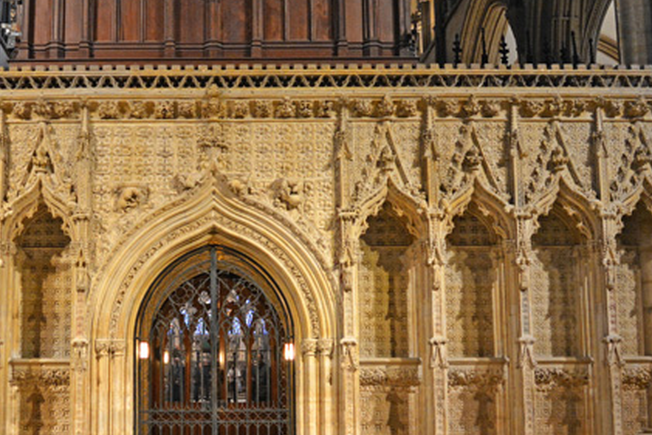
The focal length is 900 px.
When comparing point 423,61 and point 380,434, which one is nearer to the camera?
point 380,434

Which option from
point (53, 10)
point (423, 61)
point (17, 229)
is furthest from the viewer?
point (423, 61)

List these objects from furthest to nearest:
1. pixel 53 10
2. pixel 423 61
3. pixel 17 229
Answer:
pixel 423 61
pixel 53 10
pixel 17 229

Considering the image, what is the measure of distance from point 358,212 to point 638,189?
3459 mm

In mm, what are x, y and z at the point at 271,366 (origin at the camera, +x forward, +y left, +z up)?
(12485, 757, -2068)

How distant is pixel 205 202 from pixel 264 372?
274cm

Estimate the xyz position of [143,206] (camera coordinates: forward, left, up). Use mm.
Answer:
(11037, 2274, 136)

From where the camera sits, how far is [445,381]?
1105cm

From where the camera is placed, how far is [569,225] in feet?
39.4

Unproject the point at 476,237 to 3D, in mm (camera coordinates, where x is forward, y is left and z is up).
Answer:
(12111, -1939, -266)

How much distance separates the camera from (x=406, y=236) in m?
12.0

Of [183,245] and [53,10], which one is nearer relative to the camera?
[183,245]

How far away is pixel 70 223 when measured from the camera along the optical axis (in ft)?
35.6

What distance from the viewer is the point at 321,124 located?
11455mm

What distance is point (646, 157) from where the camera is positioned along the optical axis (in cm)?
1172

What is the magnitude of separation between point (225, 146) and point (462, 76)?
10.2 ft

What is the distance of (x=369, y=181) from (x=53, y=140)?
399 cm

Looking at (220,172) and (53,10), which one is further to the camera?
(53,10)

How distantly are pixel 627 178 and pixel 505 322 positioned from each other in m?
2.32

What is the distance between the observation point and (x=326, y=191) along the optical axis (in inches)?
446

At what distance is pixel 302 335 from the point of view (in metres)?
11.2

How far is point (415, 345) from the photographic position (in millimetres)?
11631

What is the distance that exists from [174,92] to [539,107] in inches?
180
